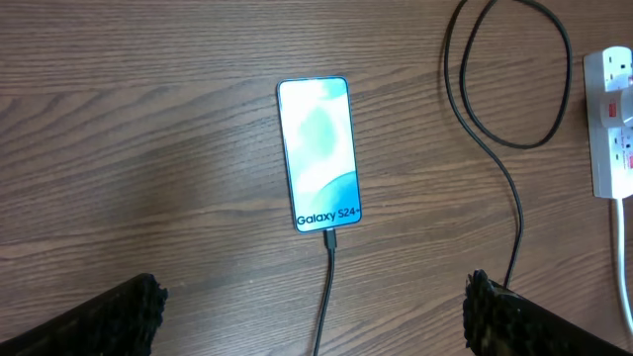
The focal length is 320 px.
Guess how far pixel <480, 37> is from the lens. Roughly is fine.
I'd estimate 39 cm.

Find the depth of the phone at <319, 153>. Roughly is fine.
Roughly 34 cm from the viewpoint.

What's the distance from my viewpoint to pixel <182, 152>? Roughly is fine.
31 cm, roughly.

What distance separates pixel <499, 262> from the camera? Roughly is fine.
Around 42 cm.

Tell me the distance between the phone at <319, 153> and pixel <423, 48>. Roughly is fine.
Approximately 18 cm.

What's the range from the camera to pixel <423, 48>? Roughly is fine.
Close to 37 cm.

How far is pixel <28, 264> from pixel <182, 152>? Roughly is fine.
About 16 cm, straight-line.

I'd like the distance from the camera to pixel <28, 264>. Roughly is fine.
Approximately 28 cm.

